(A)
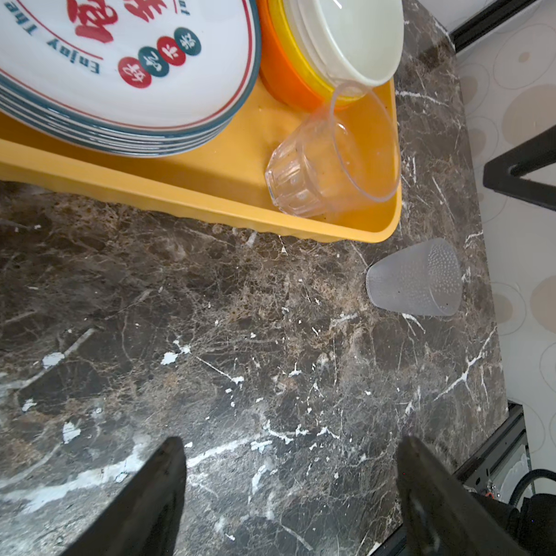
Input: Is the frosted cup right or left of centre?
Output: right
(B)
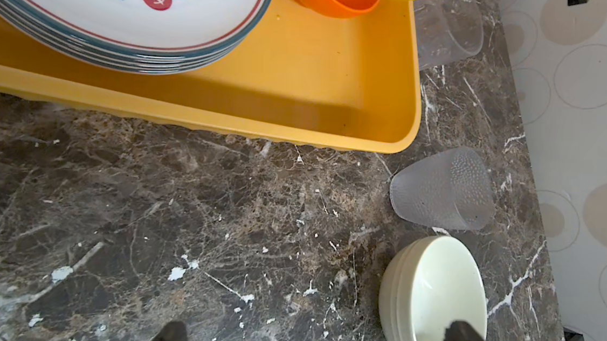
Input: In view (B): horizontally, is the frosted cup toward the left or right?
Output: right
